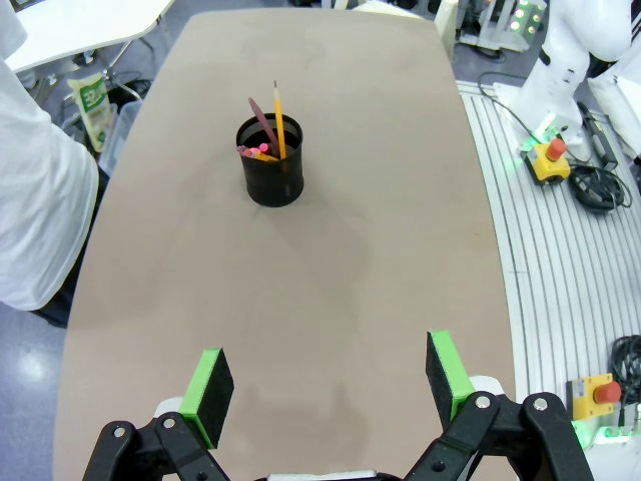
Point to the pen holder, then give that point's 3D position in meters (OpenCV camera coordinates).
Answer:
[271,165], at (-0.059, -0.097, 0.418)

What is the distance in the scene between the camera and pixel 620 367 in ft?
1.649

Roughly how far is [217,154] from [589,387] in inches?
28.66

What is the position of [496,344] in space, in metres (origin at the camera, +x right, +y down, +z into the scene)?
(0.226, 0.124, 0.423)

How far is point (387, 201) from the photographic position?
51.0 centimetres

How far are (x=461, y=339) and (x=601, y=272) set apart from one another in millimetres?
469

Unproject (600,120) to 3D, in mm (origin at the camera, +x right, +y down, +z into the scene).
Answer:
(861, -394, 837)

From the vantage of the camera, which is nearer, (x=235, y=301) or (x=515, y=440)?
(x=515, y=440)

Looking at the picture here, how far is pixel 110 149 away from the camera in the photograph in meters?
1.517

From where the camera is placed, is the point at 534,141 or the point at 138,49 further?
the point at 138,49

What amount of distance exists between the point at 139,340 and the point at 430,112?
0.583m

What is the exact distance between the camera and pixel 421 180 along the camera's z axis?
52.9 centimetres

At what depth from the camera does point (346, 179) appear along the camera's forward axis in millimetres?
523

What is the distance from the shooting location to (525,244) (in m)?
0.639

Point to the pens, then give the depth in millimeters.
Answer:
[279, 125], 403 millimeters

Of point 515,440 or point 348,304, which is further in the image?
point 348,304

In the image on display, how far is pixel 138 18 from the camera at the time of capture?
75.0cm

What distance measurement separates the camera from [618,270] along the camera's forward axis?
619 millimetres

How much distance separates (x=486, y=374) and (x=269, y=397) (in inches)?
10.46
